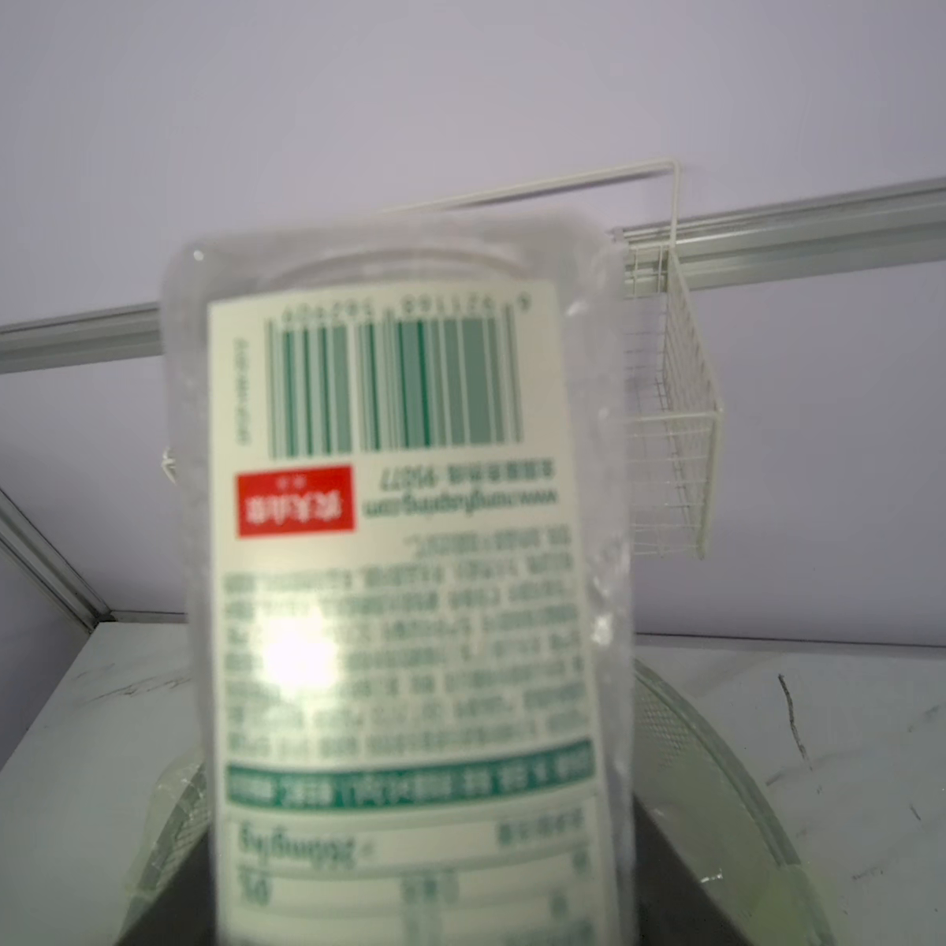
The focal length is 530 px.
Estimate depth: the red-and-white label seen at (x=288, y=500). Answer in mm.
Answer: ~58 millimeters
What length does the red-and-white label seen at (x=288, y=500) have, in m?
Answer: ~0.013 meters
